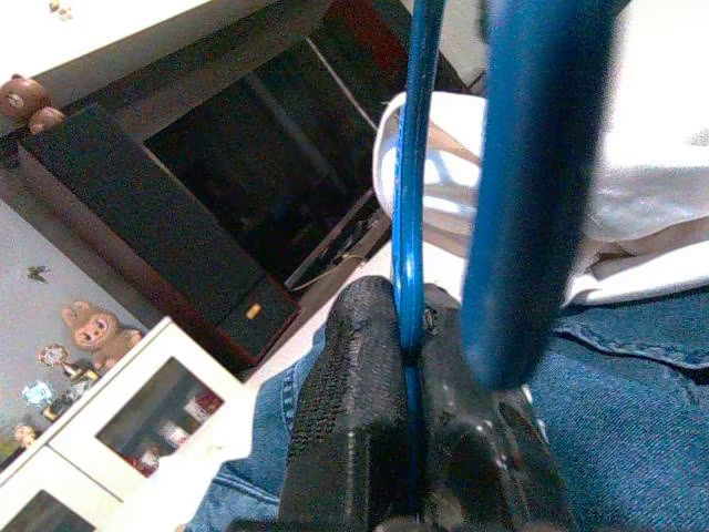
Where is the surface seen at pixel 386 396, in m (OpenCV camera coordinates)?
(0.004, 0.018, 0.063)

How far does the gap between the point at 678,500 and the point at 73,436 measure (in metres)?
1.23

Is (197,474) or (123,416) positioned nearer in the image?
(197,474)

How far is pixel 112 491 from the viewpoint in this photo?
1047 mm

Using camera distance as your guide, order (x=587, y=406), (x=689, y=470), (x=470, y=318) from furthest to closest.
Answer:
(x=587, y=406) > (x=689, y=470) > (x=470, y=318)

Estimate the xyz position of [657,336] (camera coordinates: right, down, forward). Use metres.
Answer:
(0.127, 0.030, 0.191)

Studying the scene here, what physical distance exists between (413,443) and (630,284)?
20.7 cm

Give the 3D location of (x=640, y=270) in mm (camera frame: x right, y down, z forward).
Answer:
(145, 2, 232)

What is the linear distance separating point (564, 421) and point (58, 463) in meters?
1.21

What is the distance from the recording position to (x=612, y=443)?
121 mm

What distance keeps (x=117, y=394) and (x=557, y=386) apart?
1.19m

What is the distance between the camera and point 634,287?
0.22 metres

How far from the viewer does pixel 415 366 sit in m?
0.07

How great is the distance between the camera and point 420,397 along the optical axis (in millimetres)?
69

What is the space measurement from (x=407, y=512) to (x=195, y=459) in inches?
21.26

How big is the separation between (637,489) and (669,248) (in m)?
0.17

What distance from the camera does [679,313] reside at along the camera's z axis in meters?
0.20

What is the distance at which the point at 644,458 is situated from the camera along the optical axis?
0.371 feet

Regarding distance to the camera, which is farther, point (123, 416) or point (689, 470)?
point (123, 416)

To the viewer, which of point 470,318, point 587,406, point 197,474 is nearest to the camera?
point 470,318

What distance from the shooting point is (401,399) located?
6.4 centimetres

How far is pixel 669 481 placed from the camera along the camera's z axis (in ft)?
0.35

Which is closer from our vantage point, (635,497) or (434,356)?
(434,356)
